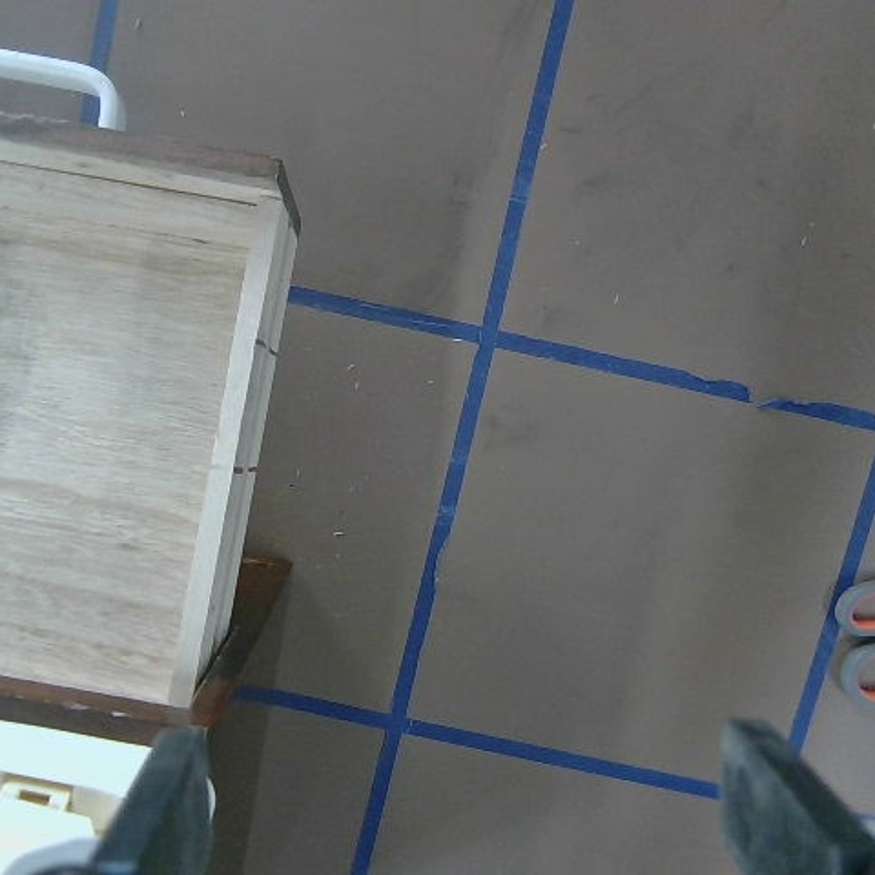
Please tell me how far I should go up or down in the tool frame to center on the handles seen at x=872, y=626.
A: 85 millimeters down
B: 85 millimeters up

A

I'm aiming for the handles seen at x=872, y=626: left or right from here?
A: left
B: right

B

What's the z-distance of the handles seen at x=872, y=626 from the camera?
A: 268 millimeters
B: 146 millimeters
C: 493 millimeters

C

